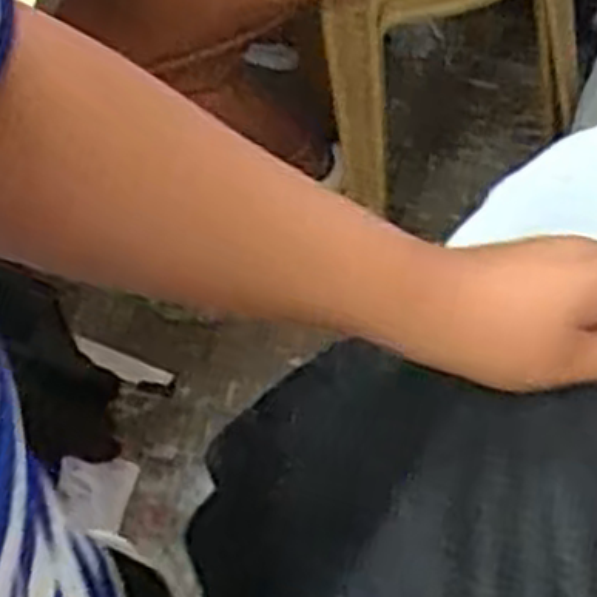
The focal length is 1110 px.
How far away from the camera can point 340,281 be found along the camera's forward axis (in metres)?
0.452

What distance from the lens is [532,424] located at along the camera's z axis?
1.517 feet

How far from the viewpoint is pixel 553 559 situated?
438 mm

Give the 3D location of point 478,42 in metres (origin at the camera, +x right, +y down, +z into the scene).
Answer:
(0.262, -0.374, 1.578)

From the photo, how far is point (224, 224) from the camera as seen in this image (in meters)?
0.445

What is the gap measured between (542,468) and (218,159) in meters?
0.180

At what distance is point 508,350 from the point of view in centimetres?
45.6

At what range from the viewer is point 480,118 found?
5.031ft

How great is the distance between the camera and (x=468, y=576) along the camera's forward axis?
0.445 meters

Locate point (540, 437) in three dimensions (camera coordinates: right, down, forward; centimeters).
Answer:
(10.1, 5.8, 45.9)

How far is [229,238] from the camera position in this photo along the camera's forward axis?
448mm

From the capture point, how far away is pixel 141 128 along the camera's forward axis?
42.7cm

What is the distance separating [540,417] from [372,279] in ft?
0.304

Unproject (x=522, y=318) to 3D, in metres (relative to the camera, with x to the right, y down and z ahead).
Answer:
(0.092, 0.009, 0.451)
